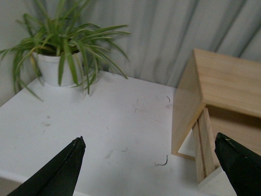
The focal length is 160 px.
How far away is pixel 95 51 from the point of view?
566 millimetres

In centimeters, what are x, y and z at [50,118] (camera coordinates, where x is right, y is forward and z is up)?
(-23.6, 47.9, -5.3)

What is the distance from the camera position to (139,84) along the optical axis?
67.4 cm

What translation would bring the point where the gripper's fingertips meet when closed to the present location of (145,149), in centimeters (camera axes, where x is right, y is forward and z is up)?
(3.3, 34.7, -11.6)

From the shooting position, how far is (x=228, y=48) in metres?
0.53

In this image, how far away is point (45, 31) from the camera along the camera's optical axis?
19.43 inches

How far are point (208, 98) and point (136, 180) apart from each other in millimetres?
246

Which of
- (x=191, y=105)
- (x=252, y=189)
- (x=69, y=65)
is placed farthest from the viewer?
(x=69, y=65)

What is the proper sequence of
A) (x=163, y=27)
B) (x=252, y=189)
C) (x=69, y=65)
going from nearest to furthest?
(x=252, y=189)
(x=69, y=65)
(x=163, y=27)

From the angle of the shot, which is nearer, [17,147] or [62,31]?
[17,147]

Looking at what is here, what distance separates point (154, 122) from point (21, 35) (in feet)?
1.65

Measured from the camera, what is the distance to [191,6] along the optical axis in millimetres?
488

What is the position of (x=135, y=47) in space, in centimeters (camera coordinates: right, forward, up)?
(1.9, 60.5, 19.6)

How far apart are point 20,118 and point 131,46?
432 mm

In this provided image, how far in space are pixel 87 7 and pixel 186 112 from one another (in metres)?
0.47

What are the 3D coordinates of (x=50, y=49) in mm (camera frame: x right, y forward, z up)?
(-257, 525, 166)

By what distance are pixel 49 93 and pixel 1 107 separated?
5.45 inches

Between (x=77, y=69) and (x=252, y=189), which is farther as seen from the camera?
(x=77, y=69)

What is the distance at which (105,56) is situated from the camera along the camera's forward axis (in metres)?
0.61

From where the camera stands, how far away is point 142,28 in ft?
1.82

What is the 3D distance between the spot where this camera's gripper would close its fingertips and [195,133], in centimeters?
28.7

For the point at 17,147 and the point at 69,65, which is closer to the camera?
the point at 17,147

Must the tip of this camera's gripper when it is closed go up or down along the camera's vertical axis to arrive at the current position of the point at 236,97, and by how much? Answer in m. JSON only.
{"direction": "up", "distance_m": 0.027}

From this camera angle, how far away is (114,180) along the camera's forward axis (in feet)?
1.24

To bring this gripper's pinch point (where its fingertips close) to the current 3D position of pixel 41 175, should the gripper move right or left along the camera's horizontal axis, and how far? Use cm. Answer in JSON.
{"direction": "left", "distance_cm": 4.6}

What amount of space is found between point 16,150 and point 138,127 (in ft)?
1.06

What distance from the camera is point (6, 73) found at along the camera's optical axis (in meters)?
0.49
